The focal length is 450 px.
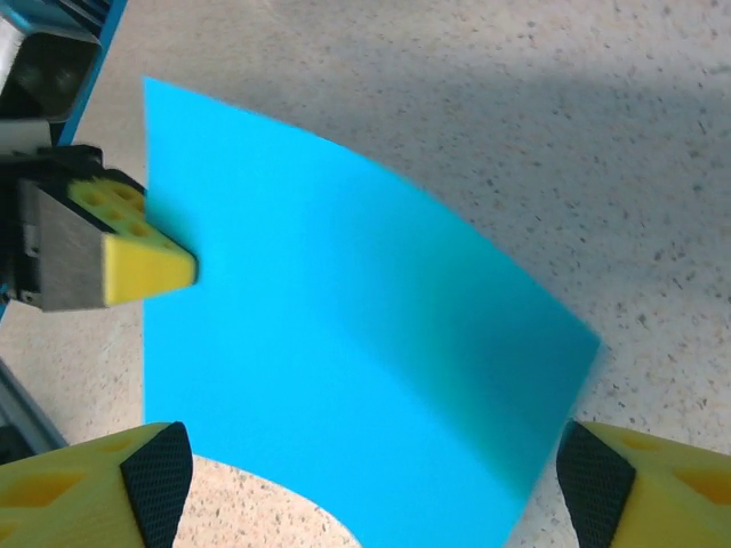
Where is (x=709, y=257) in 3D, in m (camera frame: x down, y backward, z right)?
(-0.010, -0.202, 0.157)

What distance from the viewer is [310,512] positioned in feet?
0.934

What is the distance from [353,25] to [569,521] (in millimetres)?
372

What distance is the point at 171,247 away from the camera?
202 mm

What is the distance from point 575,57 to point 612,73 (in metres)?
0.025

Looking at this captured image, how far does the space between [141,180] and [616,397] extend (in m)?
0.490

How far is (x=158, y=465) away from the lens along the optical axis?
82 millimetres

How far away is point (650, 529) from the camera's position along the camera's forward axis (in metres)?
0.065

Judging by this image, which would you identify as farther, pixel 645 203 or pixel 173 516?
pixel 645 203

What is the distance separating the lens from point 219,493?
0.329 metres

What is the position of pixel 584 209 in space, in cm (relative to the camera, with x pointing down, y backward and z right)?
(-3.7, -23.6, 11.5)

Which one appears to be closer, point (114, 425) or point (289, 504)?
point (289, 504)

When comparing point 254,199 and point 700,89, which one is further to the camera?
point 700,89

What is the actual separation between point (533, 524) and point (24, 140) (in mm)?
302

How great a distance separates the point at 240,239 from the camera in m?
0.194

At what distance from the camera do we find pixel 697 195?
210 millimetres

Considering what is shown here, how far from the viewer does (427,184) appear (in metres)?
0.292

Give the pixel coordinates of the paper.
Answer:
(342, 320)
